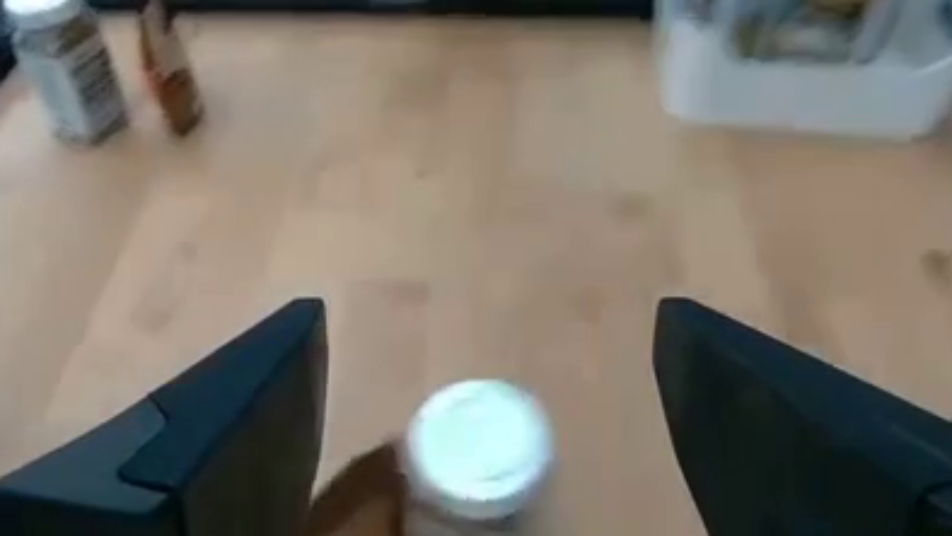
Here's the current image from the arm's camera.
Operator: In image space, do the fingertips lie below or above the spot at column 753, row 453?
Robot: The fingertips appear above the spot at column 753, row 453 in the picture.
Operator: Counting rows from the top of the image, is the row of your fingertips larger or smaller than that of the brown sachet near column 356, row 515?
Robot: The row number is smaller for the fingertips.
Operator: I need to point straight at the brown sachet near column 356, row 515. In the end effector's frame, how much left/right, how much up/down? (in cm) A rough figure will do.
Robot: Shift 3 cm left and 12 cm down.
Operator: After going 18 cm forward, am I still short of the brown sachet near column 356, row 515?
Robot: no
